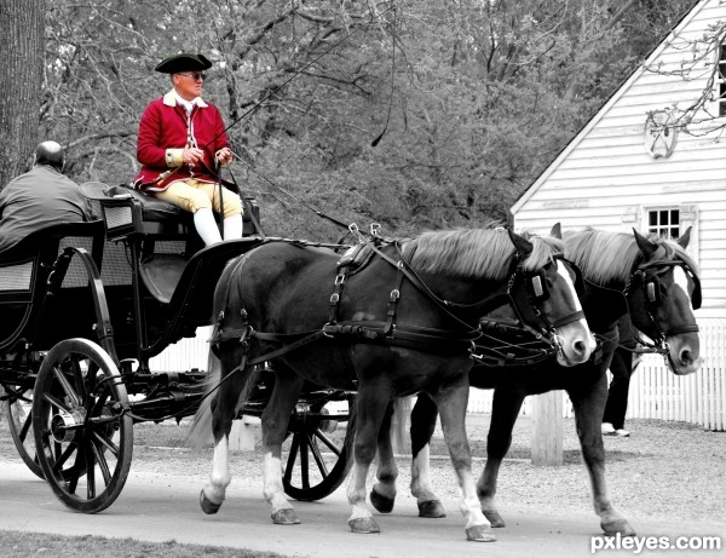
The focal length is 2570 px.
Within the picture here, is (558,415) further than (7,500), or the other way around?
(558,415)

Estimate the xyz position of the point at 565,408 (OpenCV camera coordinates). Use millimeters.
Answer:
(3069, 1960, 38906)

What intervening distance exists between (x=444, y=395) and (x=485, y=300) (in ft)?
2.14

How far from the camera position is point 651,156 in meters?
48.9

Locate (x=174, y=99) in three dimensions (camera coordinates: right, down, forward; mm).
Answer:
(-1493, -1421, 20391)

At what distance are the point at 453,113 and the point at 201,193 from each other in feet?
119

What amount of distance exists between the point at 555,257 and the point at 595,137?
114 ft

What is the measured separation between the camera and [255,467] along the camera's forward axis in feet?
86.3

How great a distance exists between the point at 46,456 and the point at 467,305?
14.4 feet

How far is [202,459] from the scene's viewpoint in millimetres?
27750

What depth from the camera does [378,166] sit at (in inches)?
2110

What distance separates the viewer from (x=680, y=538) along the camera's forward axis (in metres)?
16.2

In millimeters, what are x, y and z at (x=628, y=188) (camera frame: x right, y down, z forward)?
(5123, -1750, 49562)

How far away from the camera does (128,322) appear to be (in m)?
20.9

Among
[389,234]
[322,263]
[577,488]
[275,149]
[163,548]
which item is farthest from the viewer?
[389,234]

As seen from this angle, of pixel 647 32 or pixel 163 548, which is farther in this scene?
pixel 647 32

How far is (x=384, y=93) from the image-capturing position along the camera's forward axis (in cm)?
4984

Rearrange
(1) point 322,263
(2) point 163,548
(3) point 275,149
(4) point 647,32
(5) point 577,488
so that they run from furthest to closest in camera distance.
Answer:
(4) point 647,32
(3) point 275,149
(5) point 577,488
(1) point 322,263
(2) point 163,548

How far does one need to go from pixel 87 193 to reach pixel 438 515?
187 inches

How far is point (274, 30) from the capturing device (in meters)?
48.6

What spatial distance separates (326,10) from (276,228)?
3986 millimetres

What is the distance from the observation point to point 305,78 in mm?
49125

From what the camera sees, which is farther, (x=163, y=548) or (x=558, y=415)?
(x=558, y=415)
